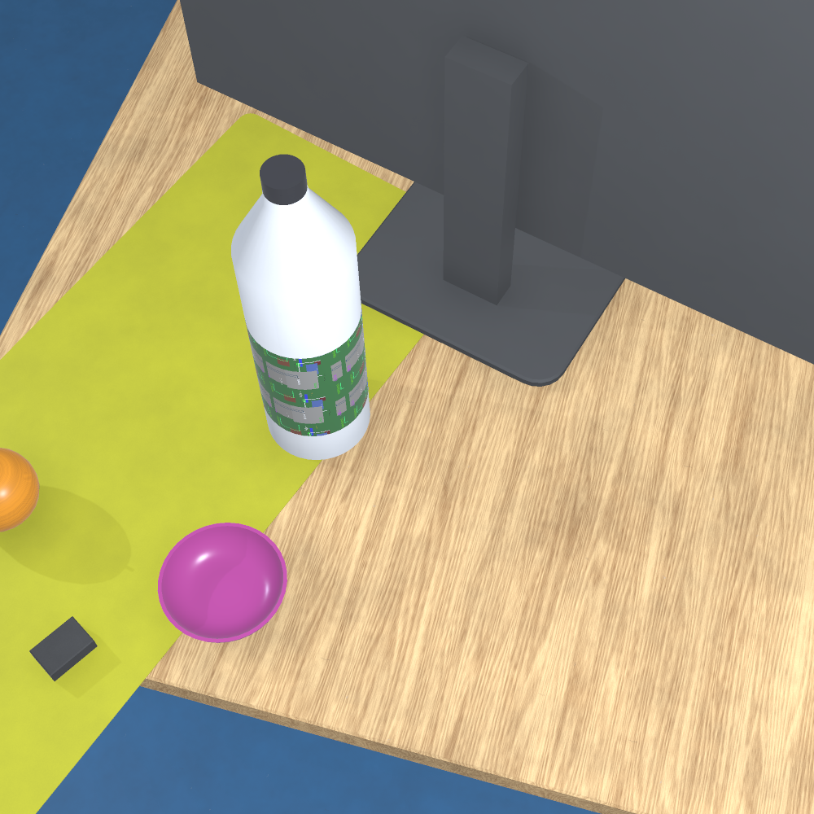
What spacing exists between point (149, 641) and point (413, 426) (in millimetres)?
280

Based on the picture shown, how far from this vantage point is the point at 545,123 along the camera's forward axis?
0.996m

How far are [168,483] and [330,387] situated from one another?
179 millimetres

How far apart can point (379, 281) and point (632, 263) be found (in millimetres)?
239

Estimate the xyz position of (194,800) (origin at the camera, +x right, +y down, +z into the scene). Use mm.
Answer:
(-300, 556, 1877)

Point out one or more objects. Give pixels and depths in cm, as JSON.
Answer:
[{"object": "bottle", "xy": [303, 314], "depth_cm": 92.9}, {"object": "bowl", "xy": [222, 582], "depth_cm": 105.0}]

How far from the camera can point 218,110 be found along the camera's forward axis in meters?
1.316

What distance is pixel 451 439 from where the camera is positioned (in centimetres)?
111.8

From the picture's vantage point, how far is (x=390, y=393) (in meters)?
1.143

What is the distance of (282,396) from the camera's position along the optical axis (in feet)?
3.384

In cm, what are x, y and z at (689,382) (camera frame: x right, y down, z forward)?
(24.3, -2.1, 114.3)

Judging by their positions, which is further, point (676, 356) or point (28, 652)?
point (676, 356)

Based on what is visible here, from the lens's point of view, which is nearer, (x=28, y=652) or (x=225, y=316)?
(x=28, y=652)

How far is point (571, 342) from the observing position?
1.153 meters

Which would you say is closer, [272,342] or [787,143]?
[787,143]

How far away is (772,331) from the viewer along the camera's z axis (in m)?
1.039

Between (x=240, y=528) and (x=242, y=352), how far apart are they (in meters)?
0.185

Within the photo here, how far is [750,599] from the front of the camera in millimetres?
1039
